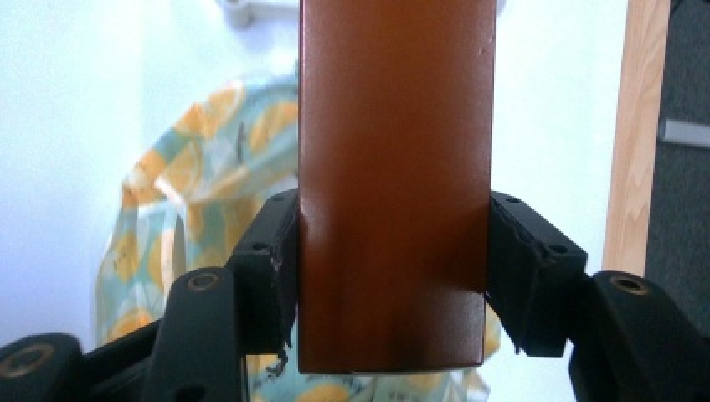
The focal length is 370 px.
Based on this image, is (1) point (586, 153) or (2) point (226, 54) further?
(1) point (586, 153)

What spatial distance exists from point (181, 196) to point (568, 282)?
0.684 ft

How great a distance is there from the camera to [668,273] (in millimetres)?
1224

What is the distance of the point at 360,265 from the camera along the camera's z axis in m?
0.08

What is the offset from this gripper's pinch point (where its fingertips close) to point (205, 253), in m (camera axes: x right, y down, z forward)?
(-0.096, 0.025, 0.100)

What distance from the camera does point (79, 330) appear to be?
0.761 ft

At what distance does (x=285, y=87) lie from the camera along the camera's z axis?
8.48 inches

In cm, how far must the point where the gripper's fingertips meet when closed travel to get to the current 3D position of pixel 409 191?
3.4

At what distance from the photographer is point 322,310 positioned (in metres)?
0.08

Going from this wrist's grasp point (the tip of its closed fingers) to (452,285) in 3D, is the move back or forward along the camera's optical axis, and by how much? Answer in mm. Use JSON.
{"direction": "back", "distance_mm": 31}

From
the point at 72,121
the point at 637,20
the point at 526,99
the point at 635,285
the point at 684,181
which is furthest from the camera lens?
the point at 684,181

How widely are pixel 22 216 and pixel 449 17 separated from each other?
0.27 meters

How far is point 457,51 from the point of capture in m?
0.08

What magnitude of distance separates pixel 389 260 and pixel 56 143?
0.24 metres

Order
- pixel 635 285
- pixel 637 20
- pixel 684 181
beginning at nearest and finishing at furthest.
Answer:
pixel 635 285
pixel 637 20
pixel 684 181

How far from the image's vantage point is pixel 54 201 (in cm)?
22.3

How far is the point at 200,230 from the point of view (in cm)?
21.3

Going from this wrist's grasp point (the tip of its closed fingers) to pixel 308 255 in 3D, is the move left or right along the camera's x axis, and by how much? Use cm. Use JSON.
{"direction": "left", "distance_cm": 1.9}

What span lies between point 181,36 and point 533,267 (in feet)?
0.82

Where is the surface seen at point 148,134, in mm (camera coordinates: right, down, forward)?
(-133, -42, 233)

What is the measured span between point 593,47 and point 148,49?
1.161ft

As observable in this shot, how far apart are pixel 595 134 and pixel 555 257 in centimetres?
32.6

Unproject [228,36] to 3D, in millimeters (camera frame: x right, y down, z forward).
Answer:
(-83, -109, 240)

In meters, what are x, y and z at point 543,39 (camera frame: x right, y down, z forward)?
(0.159, -0.136, 0.305)

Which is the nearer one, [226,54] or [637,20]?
[226,54]

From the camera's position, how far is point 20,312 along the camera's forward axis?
0.22 metres

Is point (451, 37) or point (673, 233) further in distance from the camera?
point (673, 233)
